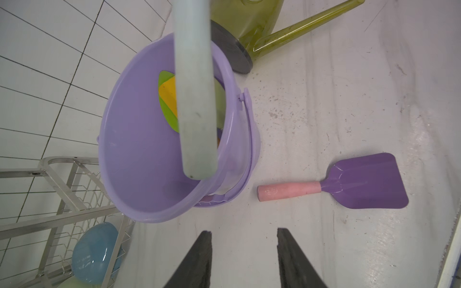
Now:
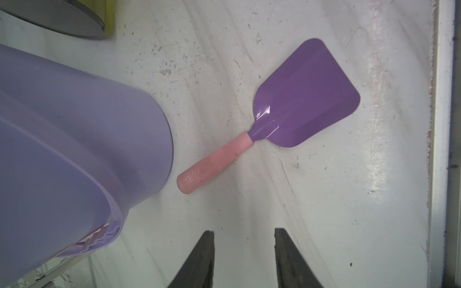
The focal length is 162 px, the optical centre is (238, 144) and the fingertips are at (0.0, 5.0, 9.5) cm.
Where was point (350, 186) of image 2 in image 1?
[379, 254]
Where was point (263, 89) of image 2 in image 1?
[342, 163]
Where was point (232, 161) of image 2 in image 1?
[299, 195]
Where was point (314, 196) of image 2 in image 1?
[349, 249]
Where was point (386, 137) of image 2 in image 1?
[415, 234]
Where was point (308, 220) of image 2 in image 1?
[338, 264]
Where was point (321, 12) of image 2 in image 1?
[397, 138]
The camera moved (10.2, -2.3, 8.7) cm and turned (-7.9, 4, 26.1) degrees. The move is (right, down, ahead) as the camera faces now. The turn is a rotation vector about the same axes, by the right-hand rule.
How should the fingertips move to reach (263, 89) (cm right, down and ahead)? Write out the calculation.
Same point in image 1: (342, 163)
Lens distortion: small
With the camera's turn undone = (342, 163) rotated by (7.9, -4, -26.1) degrees = (321, 97)
Parallax in x = 321 − 263 = 58 px
Pixels from centre = 321 − 238 = 83 px
Depth = (focal length × move right − pixels from centre × move ahead) / parallax = (162 × 10.2 − 83 × 8.7) / 58 = (1652.4 − 722.1) / 58 = 930.3 / 58 = 16.0 cm
Right of the camera ≈ 2.5 cm
Down from the camera ≈ -5.1 cm
From the fingertips = (right, down, depth) − fingertips = (2.5, -5.1, 16.0) − (0.0, 5.0, 9.5) = (2.5, -10.1, 6.5) cm
Would the fingertips close on that exact spot? no
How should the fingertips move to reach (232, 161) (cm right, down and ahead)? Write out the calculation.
Same point in image 1: (299, 195)
Lens distortion: small
With the camera's turn undone = (299, 195) rotated by (7.9, -4, -26.1) degrees = (296, 143)
Parallax in x = 296 − 232 = 64 px
Pixels from centre = 296 − 238 = 58 px
Depth = (focal length × move right − pixels from centre × move ahead) / parallax = (162 × 10.2 − 58 × 8.7) / 64 = (1652.4 − 504.6) / 64 = 1147.8 / 64 = 17.9 cm
Right of the camera ≈ -0.7 cm
Down from the camera ≈ 1.7 cm
From the fingertips = (right, down, depth) − fingertips = (-0.7, 1.7, 17.9) − (0.0, 5.0, 9.5) = (-0.7, -3.3, 8.4) cm
Would the fingertips close on that exact spot? no
